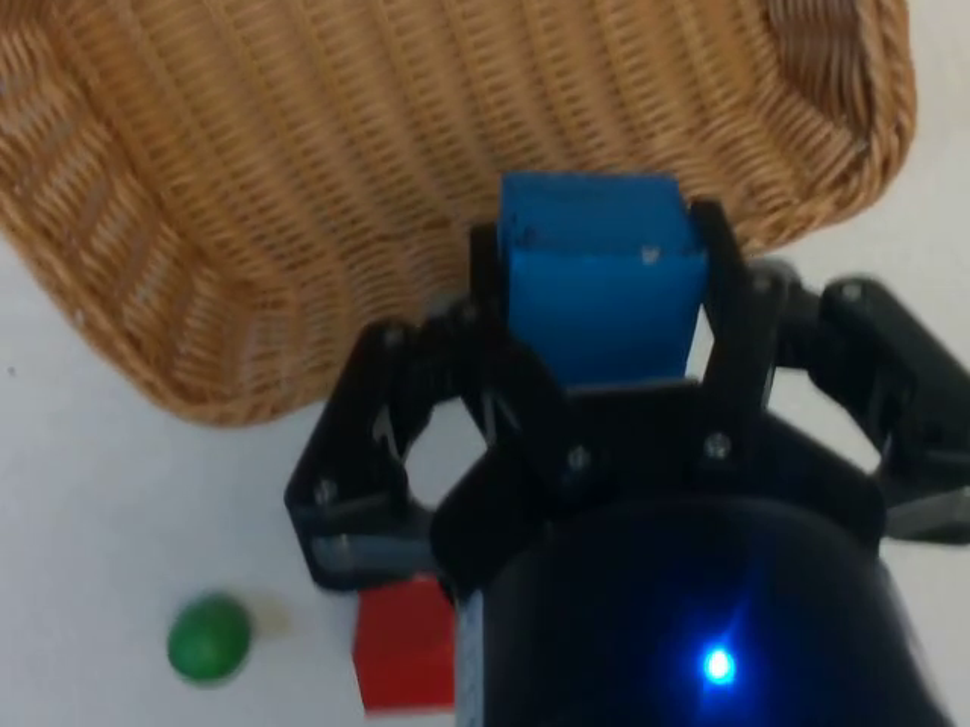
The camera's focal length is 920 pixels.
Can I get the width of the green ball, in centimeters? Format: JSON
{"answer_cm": 3.9}
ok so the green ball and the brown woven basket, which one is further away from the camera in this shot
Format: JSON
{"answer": "green ball"}
